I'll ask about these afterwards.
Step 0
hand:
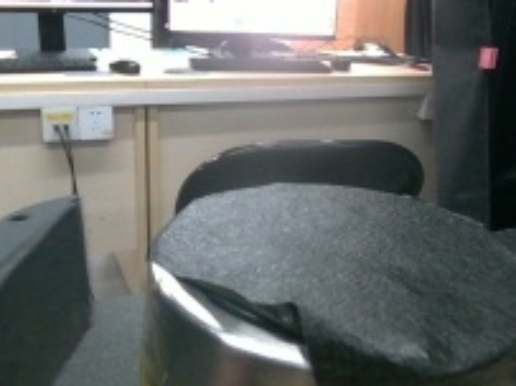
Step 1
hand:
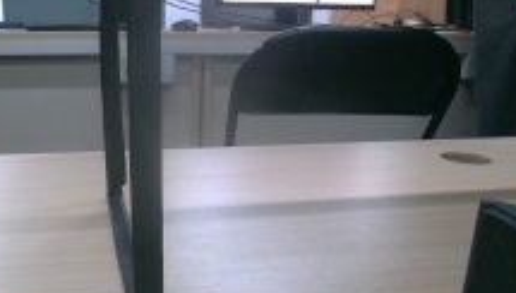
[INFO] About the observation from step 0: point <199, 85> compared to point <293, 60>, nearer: point <199, 85>
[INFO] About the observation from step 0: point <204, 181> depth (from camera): 0.86 m
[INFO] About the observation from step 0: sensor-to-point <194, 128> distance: 1.52 m
